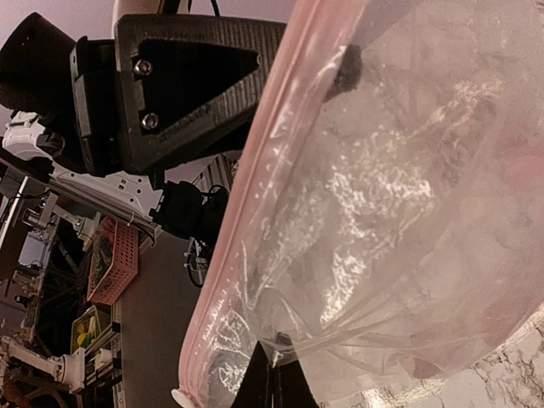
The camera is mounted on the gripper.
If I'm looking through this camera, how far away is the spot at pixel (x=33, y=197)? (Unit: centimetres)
67.0cm

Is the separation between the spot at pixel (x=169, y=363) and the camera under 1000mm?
yep

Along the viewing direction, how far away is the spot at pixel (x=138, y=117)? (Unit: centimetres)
10.3cm

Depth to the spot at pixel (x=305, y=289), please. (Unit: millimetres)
123mm

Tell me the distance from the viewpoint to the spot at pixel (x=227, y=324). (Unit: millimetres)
121mm

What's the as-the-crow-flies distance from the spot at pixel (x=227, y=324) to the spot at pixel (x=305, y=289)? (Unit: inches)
1.5in

